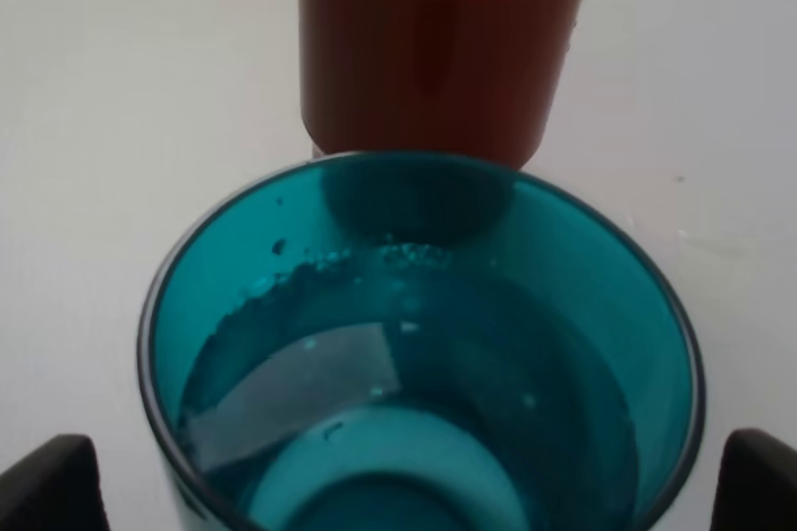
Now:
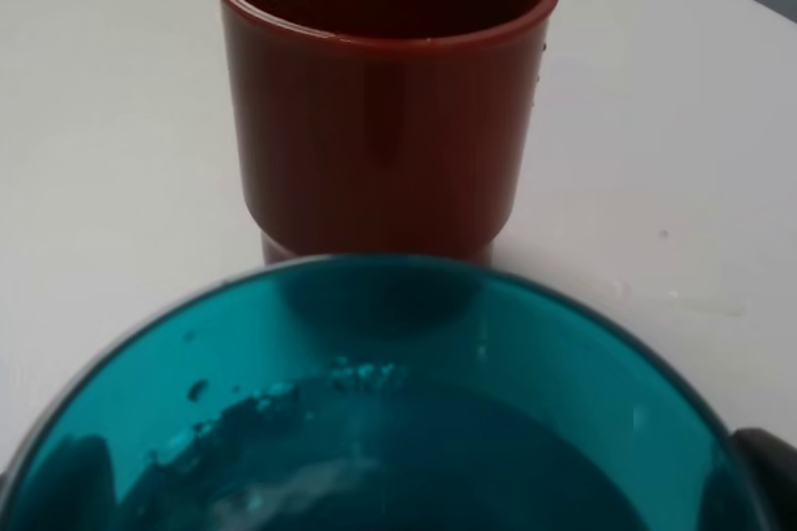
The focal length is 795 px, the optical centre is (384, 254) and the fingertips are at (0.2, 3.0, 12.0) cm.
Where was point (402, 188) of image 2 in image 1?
[443, 113]
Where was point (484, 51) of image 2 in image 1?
out of view
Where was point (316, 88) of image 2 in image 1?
[372, 16]
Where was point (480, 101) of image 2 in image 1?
[521, 39]
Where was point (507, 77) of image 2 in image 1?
[546, 20]
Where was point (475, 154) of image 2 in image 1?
[512, 87]
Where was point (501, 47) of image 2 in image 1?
out of view
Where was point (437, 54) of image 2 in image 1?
out of view
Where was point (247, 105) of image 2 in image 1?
[310, 26]
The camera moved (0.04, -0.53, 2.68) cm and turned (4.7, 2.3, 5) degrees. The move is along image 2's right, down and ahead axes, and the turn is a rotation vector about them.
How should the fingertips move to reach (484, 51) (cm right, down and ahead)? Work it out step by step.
Match in image 1: out of view, so can't triangulate
Estimated depth ≈ 17.0 cm
Right of the camera = (x − centre x) × depth ÷ focal length = (484 − 384) × 17.0 ÷ 795 = 2.1 cm
Down from the camera = (y − centre y) × depth ÷ focal length = (51 − 254) × 17.0 ÷ 795 = -4.3 cm
From the fingertips = (right, down, depth) − fingertips = (2.1, -4.3, 17.0) − (0.2, 3.0, 12.0) = (1.9, -7.3, 5.0) cm
Between the fingers? no
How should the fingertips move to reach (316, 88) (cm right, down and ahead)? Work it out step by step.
Match in image 1: (372, 16)
Lens distortion: small
Without the rotation = (372, 16) rotated by (-4.7, -2.3, -5) degrees = (323, 88)
Disparity in x = 323 − 316 = 7 px, too small to triangulate
Estimated depth ≈ 17.4 cm
Right of the camera = (x − centre x) × depth ÷ focal length = (316 − 384) × 17.4 ÷ 795 = -1.5 cm
Down from the camera = (y − centre y) × depth ÷ focal length = (88 − 254) × 17.4 ÷ 795 = -3.6 cm
From the fingertips = (right, down, depth) − fingertips = (-1.5, -3.6, 17.4) − (0.2, 3.0, 12.0) = (-1.7, -6.6, 5.4) cm
Between the fingers? no
